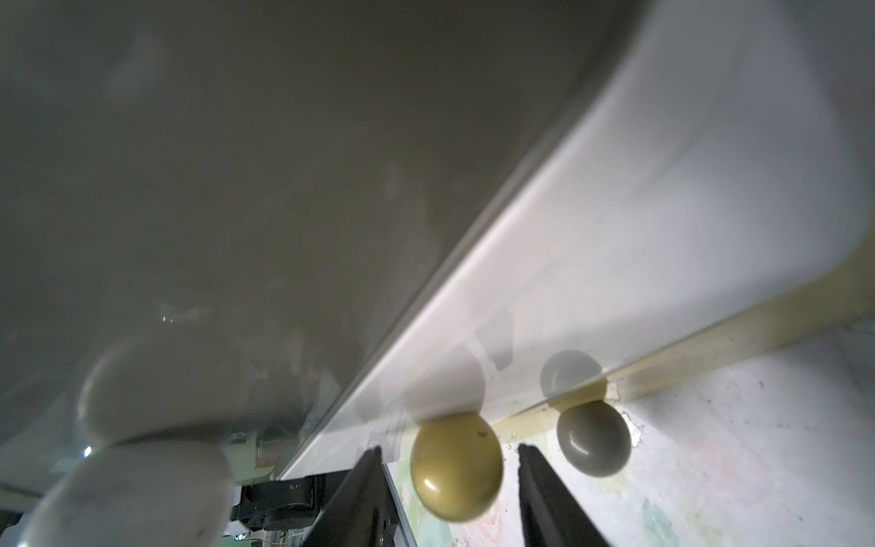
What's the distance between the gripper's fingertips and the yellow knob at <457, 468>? It measures 1.4 cm.
